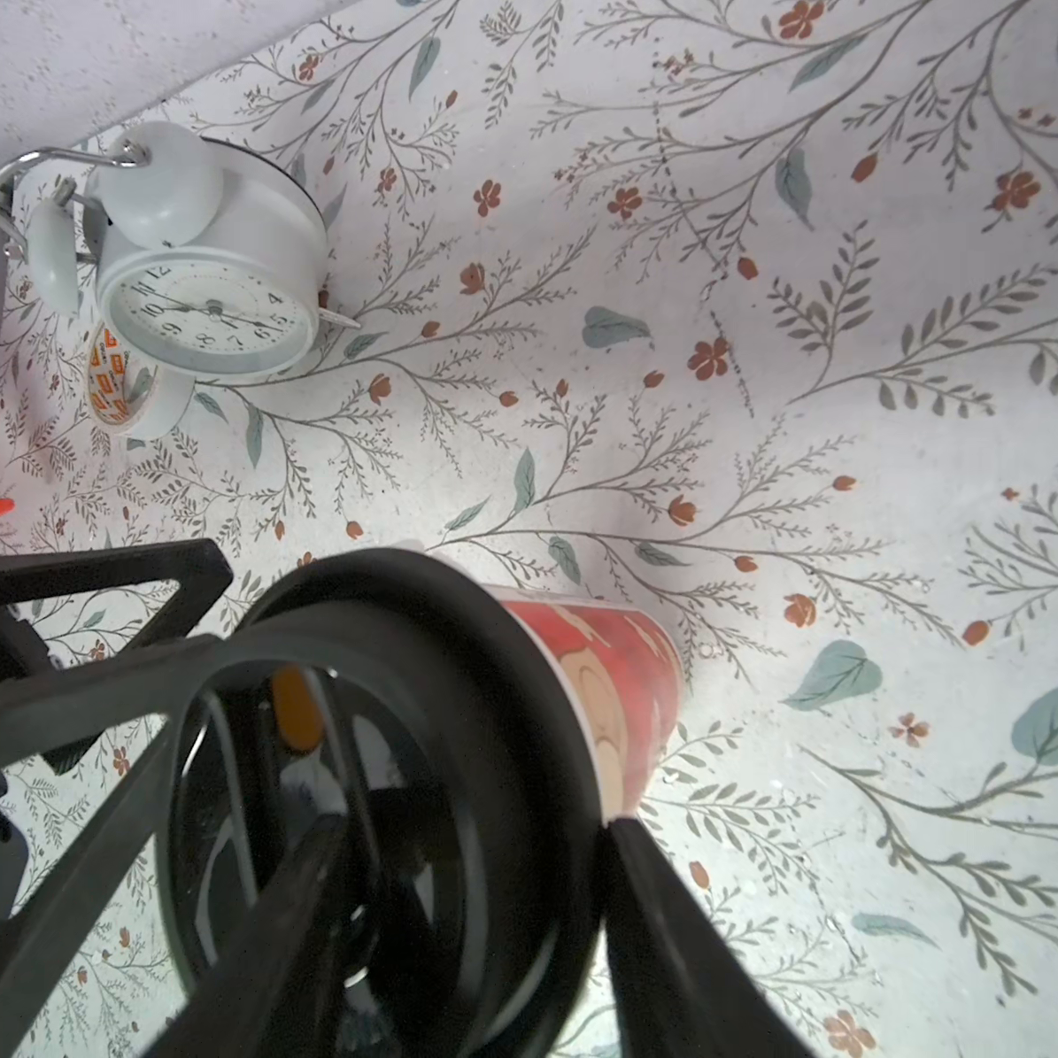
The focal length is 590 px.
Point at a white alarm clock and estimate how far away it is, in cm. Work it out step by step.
Pixel: (204, 229)
Opposite edges: (43, 298), (317, 208)
Size in pixels = sqrt((317 - 43)^2 + (298 - 208)^2) = 288 px
Actual size ≈ 13.1 cm
Distance from the camera = focal length * actual size / size in pixels = 590 * 13.1 / 288 = 26.8 cm
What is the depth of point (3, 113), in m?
0.514
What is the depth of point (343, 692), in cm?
9.7
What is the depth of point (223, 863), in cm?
10.8
